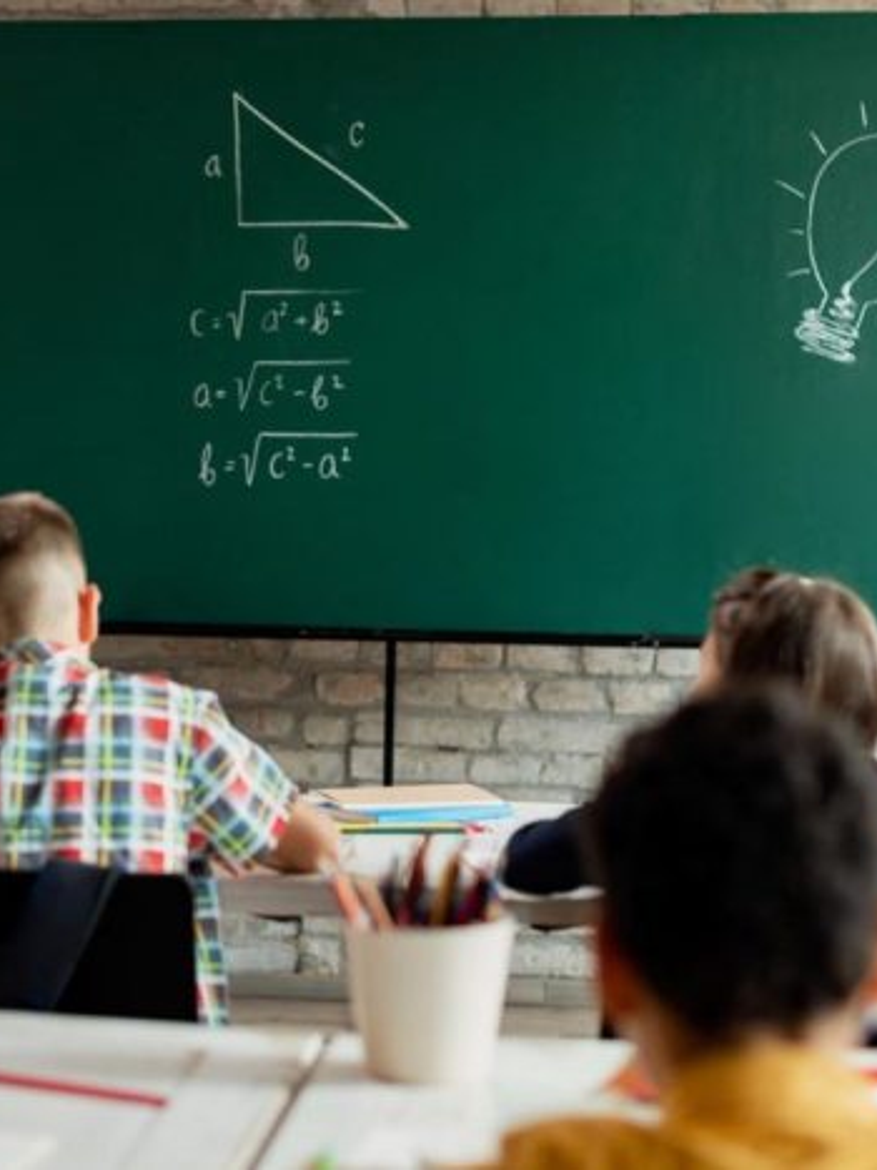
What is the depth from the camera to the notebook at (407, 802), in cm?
328.1
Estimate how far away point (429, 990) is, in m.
1.91
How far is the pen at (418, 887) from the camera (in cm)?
201.0
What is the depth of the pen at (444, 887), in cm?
199.3
